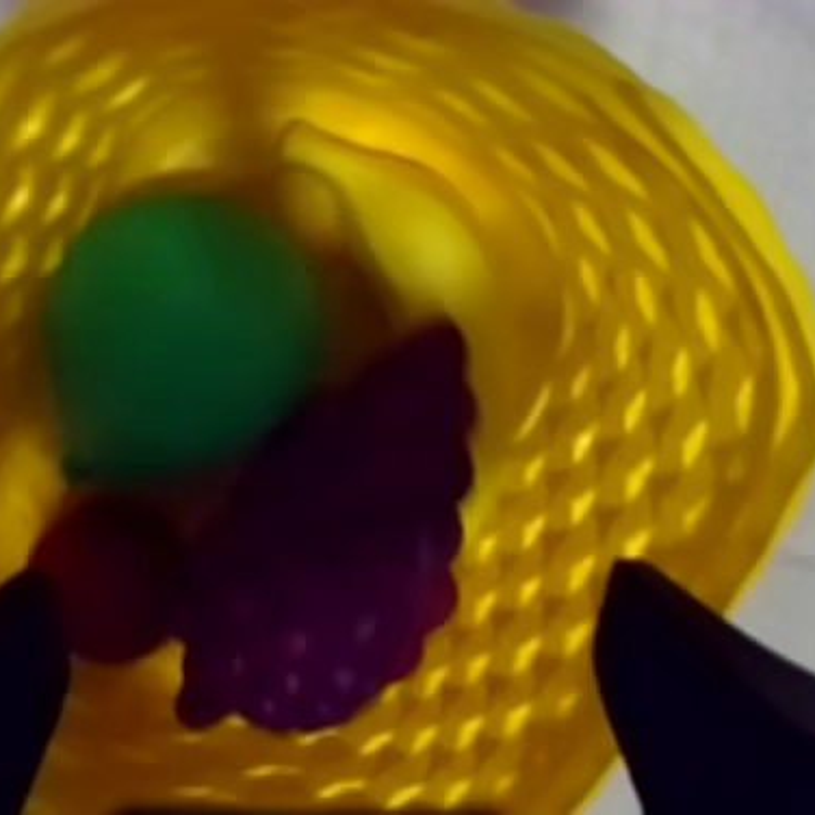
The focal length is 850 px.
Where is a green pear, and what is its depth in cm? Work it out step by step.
Position in the image: (180, 326)
Endpoints: (161, 193), (206, 465)
Apparent span = sqrt((206 - 161)^2 + (465 - 193)^2) = 276 px
Real span ≈ 6.0 cm
Distance from the camera = focal length * real span / apparent span = 850 * 6.0 / 276 = 18.5 cm
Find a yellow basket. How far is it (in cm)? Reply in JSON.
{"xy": [677, 306], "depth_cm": 19.0}
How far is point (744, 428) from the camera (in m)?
0.18
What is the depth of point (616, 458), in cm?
21.4
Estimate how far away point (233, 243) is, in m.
0.18
